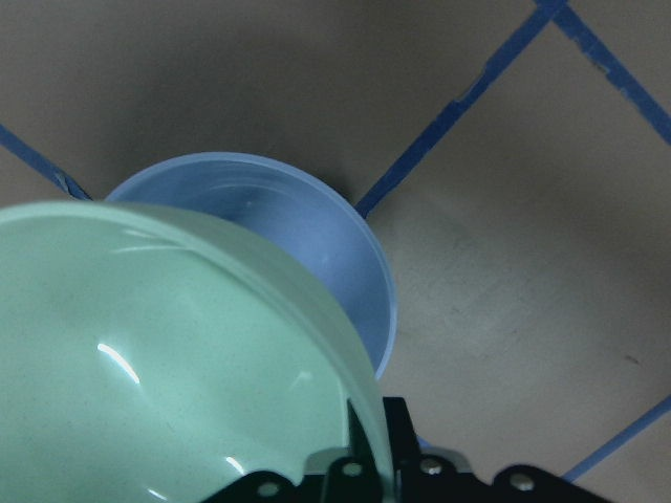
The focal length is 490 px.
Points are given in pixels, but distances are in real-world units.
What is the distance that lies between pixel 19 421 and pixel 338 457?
4.52 inches

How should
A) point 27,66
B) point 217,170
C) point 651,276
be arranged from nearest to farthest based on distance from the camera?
point 217,170
point 27,66
point 651,276

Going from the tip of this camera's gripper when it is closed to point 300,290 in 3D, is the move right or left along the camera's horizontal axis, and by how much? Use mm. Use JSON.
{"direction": "left", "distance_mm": 24}

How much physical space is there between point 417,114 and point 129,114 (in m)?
0.16

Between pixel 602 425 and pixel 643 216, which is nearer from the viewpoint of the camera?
pixel 643 216

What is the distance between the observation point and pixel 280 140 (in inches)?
10.46

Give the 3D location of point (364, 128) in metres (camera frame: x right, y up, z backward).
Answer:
(0.014, 0.068, -0.263)

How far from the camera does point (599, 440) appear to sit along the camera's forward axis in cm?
32.8

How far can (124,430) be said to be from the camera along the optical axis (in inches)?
7.05

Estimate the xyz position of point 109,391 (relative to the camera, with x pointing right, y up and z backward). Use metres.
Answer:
(-0.083, -0.050, -0.176)

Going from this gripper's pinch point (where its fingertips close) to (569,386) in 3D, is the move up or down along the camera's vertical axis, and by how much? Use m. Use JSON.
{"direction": "down", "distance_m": 0.028}

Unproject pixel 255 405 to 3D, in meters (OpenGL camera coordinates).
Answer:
(-0.030, -0.055, -0.177)

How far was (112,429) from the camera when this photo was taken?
0.18m

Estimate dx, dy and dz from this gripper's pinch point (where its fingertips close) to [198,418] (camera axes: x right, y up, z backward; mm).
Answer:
(-64, -4, -20)

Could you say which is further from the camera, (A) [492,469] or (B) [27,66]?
(A) [492,469]

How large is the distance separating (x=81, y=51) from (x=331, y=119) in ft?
0.44

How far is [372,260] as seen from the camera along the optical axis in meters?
0.22

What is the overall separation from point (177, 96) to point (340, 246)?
118mm

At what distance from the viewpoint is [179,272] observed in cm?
16.3

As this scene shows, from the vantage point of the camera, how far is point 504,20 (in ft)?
0.80

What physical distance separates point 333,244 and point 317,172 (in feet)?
0.14

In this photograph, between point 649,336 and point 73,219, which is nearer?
point 73,219

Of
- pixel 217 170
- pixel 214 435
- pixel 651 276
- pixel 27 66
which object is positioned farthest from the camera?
pixel 651 276

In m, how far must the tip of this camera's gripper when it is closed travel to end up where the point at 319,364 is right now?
0.03

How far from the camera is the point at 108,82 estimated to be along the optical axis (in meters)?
0.26

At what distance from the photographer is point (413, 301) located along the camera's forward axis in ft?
0.97

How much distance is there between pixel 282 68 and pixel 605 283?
0.22 meters
